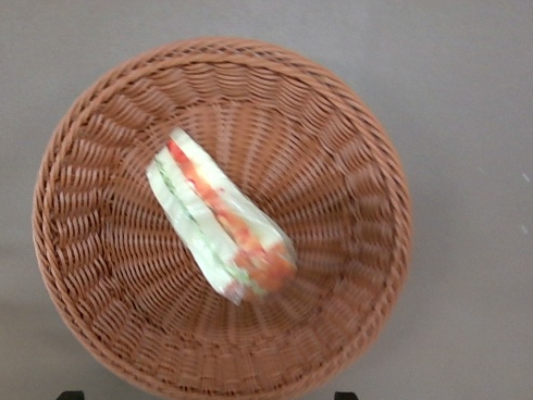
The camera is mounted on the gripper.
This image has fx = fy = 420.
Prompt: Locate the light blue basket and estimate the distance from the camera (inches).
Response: not found

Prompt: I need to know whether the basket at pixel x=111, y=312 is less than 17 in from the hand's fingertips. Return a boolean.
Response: true

